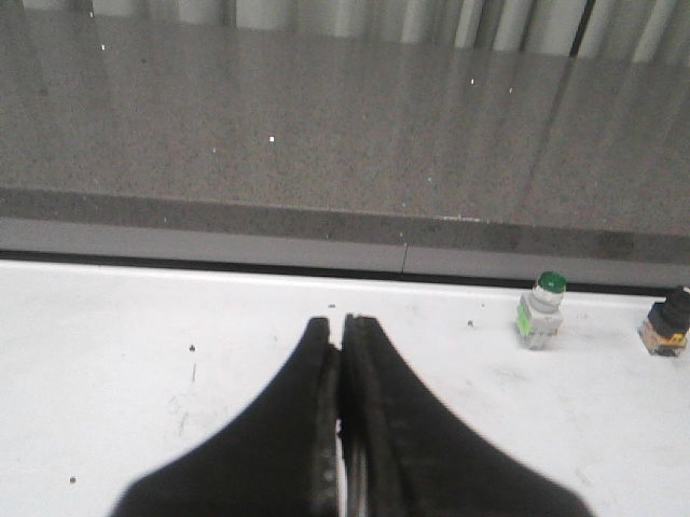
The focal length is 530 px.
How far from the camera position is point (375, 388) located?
87 mm

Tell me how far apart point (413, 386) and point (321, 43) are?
98.2 centimetres

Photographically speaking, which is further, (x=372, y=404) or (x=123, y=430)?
(x=123, y=430)

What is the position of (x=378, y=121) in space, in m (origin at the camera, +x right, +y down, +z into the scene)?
(0.045, -0.154, 0.719)

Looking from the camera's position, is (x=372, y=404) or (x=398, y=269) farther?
(x=398, y=269)

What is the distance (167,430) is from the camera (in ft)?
1.40

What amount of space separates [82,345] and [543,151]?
1.875 ft

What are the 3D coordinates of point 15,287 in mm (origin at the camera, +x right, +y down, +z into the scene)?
(-334, 53, 540)

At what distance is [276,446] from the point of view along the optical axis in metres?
0.07

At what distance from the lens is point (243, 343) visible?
50.6 centimetres

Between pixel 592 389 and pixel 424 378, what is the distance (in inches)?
6.15

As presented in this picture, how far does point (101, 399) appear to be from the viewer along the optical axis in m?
0.44

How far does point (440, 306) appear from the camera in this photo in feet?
1.87

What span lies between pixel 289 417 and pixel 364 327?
1.50 inches

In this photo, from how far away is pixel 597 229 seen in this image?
543 millimetres

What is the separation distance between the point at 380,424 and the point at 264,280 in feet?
1.68

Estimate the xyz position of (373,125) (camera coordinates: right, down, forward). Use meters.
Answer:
(0.037, -0.146, 0.708)

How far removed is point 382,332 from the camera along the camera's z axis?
0.11 meters

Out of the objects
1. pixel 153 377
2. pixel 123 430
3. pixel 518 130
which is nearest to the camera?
pixel 123 430

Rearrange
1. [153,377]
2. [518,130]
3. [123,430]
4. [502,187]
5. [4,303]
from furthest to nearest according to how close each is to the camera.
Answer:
[518,130]
[502,187]
[4,303]
[153,377]
[123,430]

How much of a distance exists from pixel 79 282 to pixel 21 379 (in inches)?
4.86

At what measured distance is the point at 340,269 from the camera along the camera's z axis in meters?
0.60
